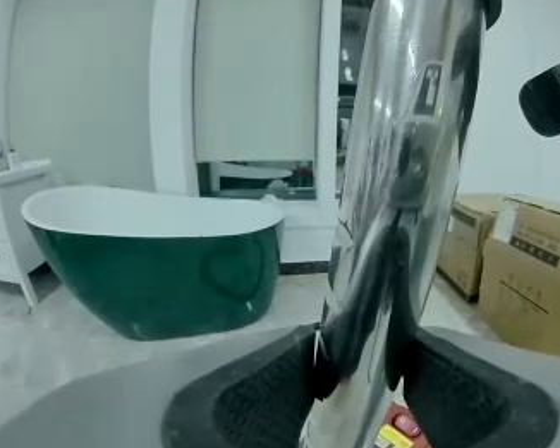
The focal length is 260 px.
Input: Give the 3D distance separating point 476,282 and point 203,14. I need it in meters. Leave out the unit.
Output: 2.3
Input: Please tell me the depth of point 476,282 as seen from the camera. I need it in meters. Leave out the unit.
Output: 1.1
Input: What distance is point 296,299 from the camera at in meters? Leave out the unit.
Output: 1.5
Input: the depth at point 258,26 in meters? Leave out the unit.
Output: 1.4
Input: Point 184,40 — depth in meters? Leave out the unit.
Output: 1.3
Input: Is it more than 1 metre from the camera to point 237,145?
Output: Yes
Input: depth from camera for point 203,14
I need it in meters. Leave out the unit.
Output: 1.4
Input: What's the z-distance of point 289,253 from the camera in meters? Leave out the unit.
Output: 1.7
